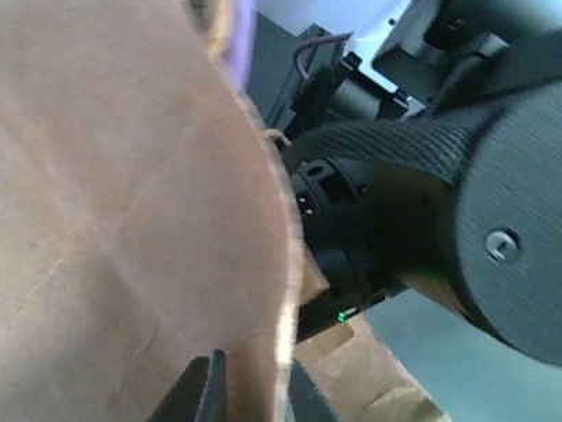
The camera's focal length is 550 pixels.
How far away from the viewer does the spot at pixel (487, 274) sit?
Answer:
108 millimeters.
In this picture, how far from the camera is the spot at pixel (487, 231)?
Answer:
108 millimeters.
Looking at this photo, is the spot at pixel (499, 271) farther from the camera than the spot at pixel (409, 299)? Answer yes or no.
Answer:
No.
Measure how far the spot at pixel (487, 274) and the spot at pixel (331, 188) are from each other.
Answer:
82 millimeters.
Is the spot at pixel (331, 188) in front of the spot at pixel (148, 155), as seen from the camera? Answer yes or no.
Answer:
No.
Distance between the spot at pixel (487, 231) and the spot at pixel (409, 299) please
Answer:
440 millimeters.
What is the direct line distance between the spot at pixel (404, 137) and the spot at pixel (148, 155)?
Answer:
62 millimeters.
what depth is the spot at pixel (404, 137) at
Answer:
122 millimeters.
